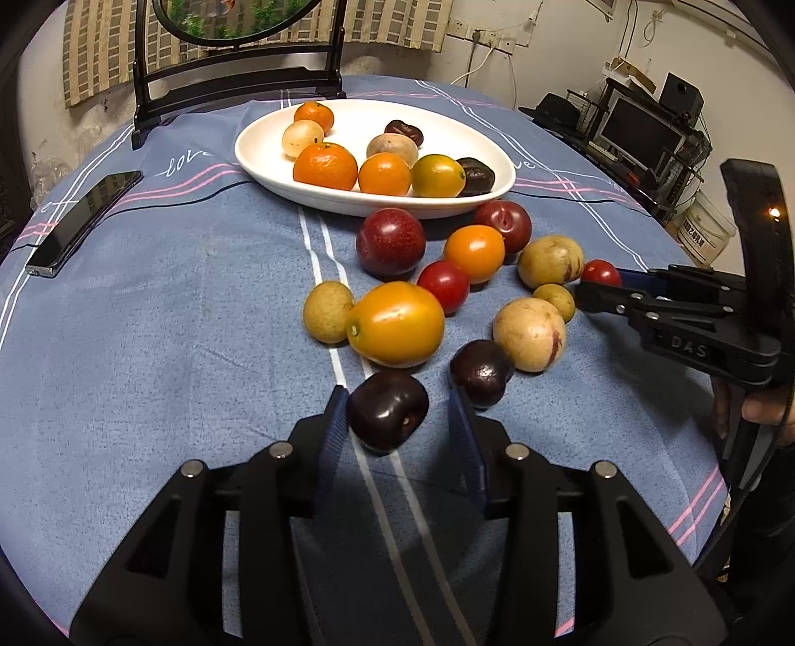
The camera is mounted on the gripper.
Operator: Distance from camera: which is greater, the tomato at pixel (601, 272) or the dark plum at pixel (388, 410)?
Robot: The tomato
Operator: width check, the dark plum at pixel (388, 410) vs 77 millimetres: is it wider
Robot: No
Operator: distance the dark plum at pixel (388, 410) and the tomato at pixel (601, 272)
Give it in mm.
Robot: 165 millimetres
